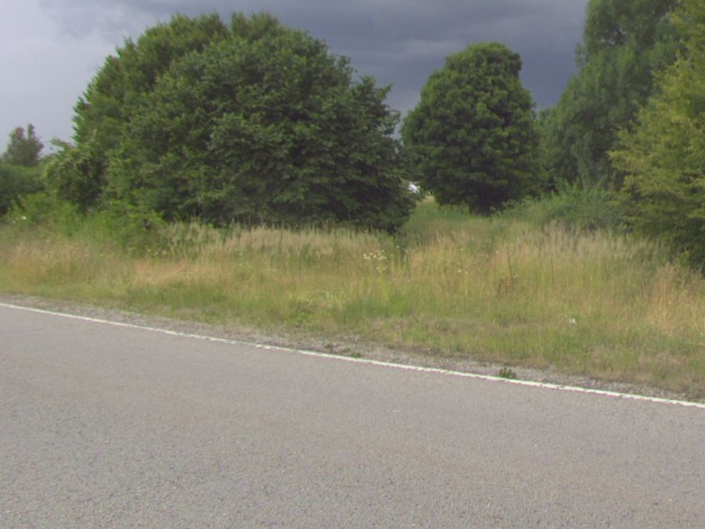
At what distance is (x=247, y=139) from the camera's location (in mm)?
24051

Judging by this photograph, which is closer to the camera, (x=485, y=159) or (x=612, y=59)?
(x=612, y=59)

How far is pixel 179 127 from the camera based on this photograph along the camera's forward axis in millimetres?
24711

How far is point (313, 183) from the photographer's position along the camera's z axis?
24745mm

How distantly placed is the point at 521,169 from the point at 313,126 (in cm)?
2541

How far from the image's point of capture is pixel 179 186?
24553 millimetres

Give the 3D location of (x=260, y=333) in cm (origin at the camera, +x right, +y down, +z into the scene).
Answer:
(-106, 78, 1072)

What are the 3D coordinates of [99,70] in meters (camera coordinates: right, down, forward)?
(-9.90, -7.52, 35.90)

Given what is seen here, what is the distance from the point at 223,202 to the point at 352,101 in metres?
5.58

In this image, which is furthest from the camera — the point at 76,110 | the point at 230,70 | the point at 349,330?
the point at 76,110

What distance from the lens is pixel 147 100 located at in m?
28.7

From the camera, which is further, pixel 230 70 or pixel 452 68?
pixel 452 68

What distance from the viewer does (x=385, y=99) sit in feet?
91.4

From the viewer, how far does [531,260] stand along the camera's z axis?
14.9 meters

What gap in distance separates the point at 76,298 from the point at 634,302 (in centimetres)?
949

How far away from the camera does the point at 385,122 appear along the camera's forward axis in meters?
27.5

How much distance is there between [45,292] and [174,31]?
21744 mm

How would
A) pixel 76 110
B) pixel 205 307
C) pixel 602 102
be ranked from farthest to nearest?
pixel 76 110
pixel 602 102
pixel 205 307

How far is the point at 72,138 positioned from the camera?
3493 cm

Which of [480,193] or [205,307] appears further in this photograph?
[480,193]

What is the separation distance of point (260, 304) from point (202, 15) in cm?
2443

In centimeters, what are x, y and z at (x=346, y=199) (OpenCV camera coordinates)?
(-11, -187, 2598)

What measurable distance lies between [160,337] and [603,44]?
19.5 meters
